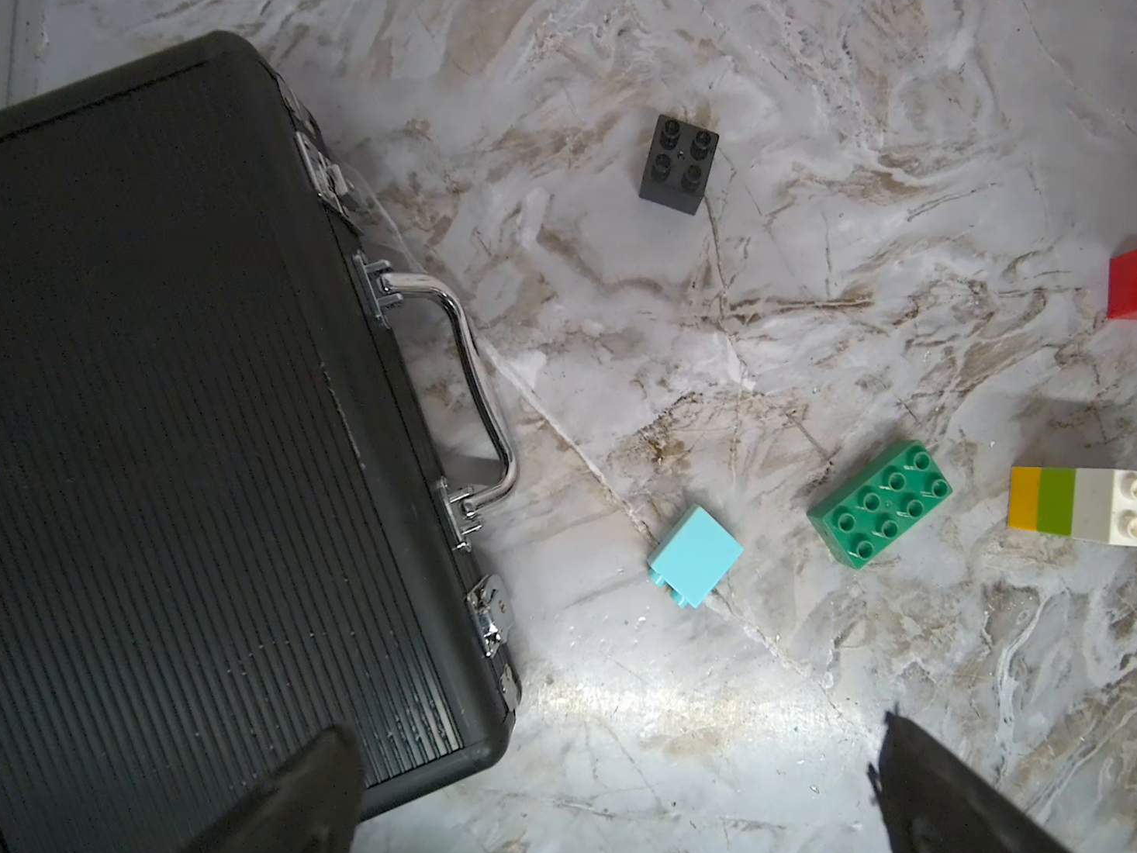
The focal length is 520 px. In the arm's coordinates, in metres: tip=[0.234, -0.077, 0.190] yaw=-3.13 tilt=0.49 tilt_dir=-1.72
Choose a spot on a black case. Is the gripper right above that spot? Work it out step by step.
Black case: at (185, 577)
Going straight down, the gripper lands at: (589, 560)
Error right in the picture: about -0.160 m
Error up in the picture: about 0.008 m (measured in the arm's xy plane; from this camera angle, the point appears below the landing spot)
Picture right, in the arm's axes = (cos(yaw), sin(yaw)) = (cos(-3.13), sin(-3.13)) = (-1.000, -0.012)
Picture up, in the arm's axes = (-sin(yaw), cos(yaw)) = (0.012, -1.000)
Move = error right * picture right + error up * picture up = -0.160 * (-1.000, -0.012) + 0.008 * (0.012, -1.000) = (0.160, -0.006) m
New position = tip + move = (0.234, -0.077) + (0.160, -0.006) = (0.394, -0.083) m
Length of the move = sqrt(0.160^2 + (-0.006)^2) = 0.160 m
Lined up (within 0.02 m)? 0.160 >= 0.02, so no
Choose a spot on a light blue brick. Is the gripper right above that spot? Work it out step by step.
Light blue brick: at (692, 561)
Going straight down, the gripper lands at: (589, 560)
Error right in the picture: about 0.051 m
Error up in the picture: about 0.002 m
Picture right, in the arm's axes = (cos(yaw), sin(yaw)) = (cos(-3.13), sin(-3.13)) = (-1.000, -0.012)
Picture up, in the arm's axes = (-sin(yaw), cos(yaw)) = (0.012, -1.000)
Move = error right * picture right + error up * picture up = 0.051 * (-1.000, -0.012) + 0.002 * (0.012, -1.000) = (-0.051, -0.003) m
New position = tip + move = (0.234, -0.077) + (-0.051, -0.003) = (0.183, -0.080) m
Length of the move = sqrt((-0.051)^2 + (-0.003)^2) = 0.051 m
Lined up (within 0.02 m)? 0.051 >= 0.02, so no
